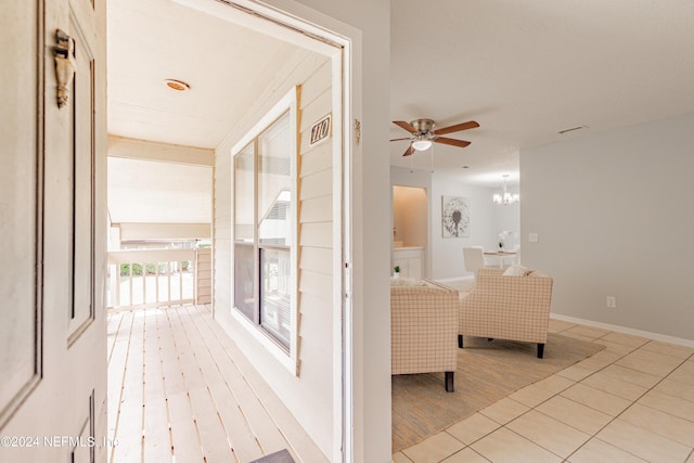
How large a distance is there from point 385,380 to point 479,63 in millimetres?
2297

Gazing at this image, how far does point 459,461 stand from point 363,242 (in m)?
1.28

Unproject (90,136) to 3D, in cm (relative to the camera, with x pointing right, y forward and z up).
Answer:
(-67, 81, 25)

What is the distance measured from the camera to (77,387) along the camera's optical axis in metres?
0.67

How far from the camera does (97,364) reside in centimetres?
86

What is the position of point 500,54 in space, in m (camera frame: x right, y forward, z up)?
(1.09, 2.22, 1.26)

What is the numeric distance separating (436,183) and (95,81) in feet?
22.2

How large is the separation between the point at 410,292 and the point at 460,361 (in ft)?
3.64

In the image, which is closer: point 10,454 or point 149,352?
point 10,454

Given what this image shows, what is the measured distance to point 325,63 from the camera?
171cm

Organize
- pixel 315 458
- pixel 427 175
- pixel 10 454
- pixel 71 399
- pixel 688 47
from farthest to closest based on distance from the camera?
pixel 427 175 > pixel 688 47 > pixel 315 458 > pixel 71 399 > pixel 10 454

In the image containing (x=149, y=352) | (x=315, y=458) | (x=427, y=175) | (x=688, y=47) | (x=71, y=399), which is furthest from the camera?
(x=427, y=175)

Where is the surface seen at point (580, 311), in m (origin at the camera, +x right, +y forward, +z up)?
(3.07, 4.09, -1.06)

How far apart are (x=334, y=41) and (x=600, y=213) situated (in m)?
4.16

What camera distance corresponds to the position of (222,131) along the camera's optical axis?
359 centimetres

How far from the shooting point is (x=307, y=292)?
1.89 metres

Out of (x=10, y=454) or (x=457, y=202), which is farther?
(x=457, y=202)

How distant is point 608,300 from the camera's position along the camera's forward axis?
383 cm

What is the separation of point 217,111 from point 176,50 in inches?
40.5

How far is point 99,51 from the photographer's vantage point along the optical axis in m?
0.92

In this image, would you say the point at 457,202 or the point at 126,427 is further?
the point at 457,202

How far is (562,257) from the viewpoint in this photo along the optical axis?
14.1 feet

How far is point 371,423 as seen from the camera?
143cm
